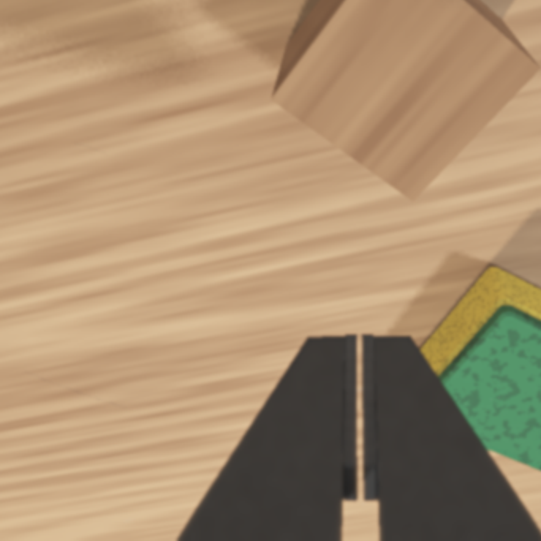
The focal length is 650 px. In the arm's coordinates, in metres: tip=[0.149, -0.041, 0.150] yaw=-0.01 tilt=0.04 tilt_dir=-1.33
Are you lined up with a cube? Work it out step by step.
Cube: at (401, 64)
Going straight down, the gripper lands at: (354, 130)
Gap right in the picture ≈ 0.011 m
Gap up in the picture ≈ 0.035 m
Picture right, in the arm's axes = (cos(yaw), sin(yaw)) = (cos(-0.01), sin(-0.01)) = (1.000, -0.010)
Picture up, in the arm's axes = (-sin(yaw), cos(yaw)) = (0.010, 1.000)
Move = gap right × picture right + gap up × picture up = 0.011 × (1.000, -0.010) + 0.035 × (0.010, 1.000) = (0.011, 0.035) m
Target = tip + move = (0.149, -0.041) + (0.011, 0.035) = (0.160, -0.006) m
Length of the move = √(0.011² + 0.035²) = 0.037 m
Lined up (within 0.02 m)? 0.037 ≥ 0.02, so no
